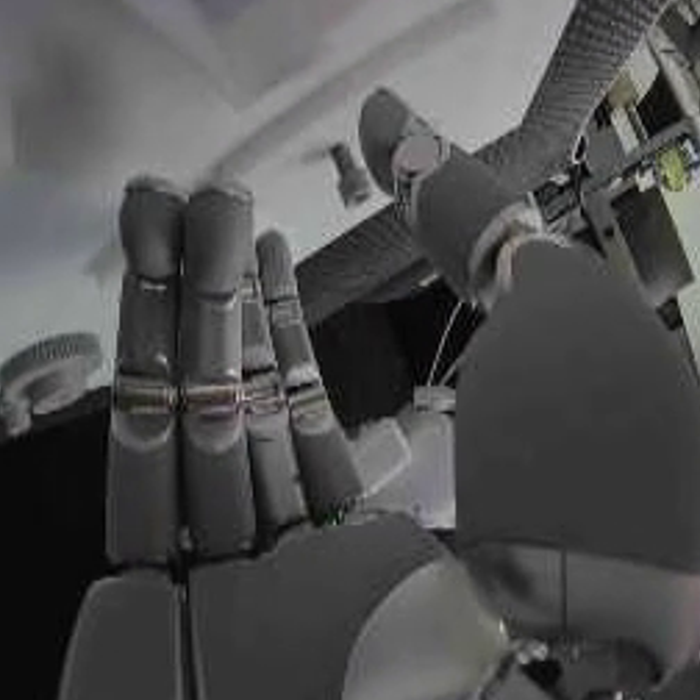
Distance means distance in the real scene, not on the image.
The distance from pixel (256, 115) to pixel (151, 159) is 3.5cm.
Pixel (123, 76) sits 6.8cm from the camera.
Seen from the camera, pixel (256, 115) lies at a depth of 10.7cm.
In camera coordinates, pixel (151, 159) has a depth of 9.8cm.
The range from the camera to pixel (156, 54) is 6.8cm.
